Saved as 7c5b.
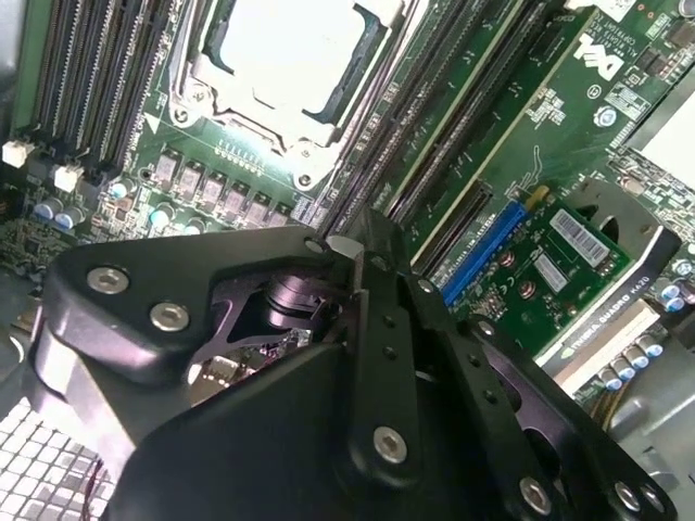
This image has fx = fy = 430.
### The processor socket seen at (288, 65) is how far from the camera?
Roughly 0.158 metres.

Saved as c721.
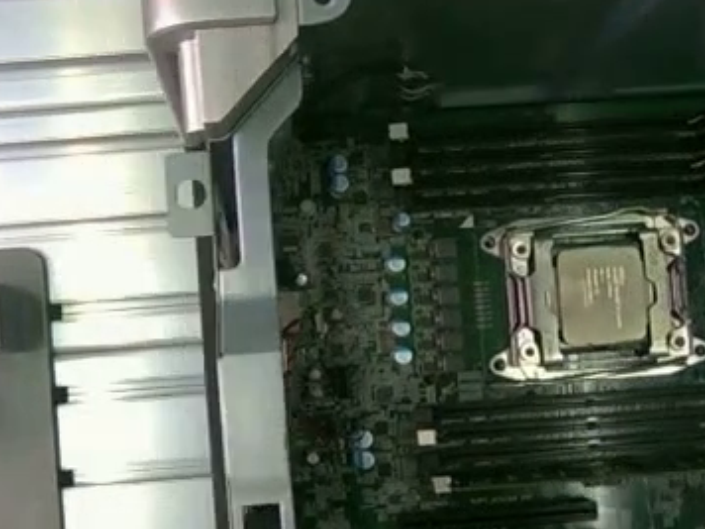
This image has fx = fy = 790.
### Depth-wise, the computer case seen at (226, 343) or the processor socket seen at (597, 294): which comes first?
The computer case.

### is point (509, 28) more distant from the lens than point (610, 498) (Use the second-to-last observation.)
Yes

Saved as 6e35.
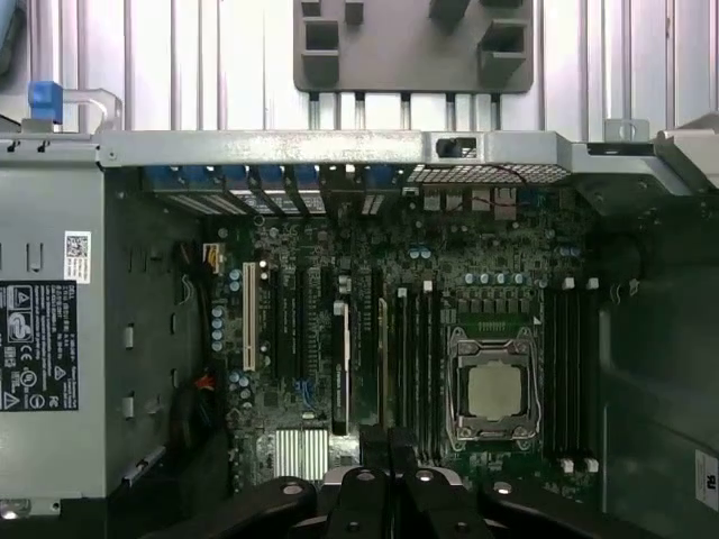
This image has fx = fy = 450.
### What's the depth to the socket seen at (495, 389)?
Its depth is about 0.361 metres.

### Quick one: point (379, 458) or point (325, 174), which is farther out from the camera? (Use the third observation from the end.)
Point (325, 174) is further away.

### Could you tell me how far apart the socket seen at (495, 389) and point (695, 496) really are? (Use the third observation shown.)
Looks like 0.138 metres.

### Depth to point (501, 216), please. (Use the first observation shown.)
I'd say 0.191 metres.

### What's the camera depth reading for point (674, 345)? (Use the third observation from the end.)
About 0.219 metres from the camera.

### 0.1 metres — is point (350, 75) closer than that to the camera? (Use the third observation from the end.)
No

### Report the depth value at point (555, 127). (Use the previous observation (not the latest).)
0.378 metres or so.

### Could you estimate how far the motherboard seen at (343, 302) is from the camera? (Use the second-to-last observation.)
Maybe 0.359 metres.

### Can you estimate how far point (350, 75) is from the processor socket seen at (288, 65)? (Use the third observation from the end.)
roughly 0.023 metres

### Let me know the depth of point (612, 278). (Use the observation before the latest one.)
It's roughly 0.366 metres from the lens.

